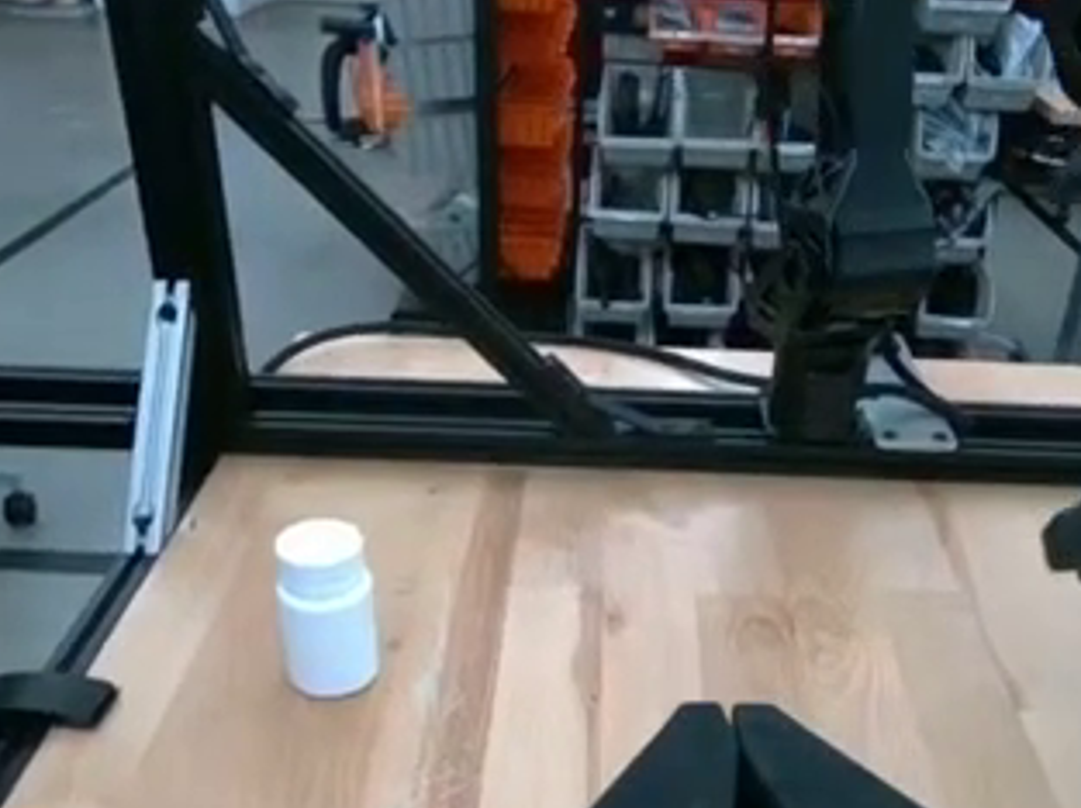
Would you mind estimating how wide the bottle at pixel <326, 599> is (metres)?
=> 0.036 metres
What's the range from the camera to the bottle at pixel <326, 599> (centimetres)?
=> 46.2 centimetres
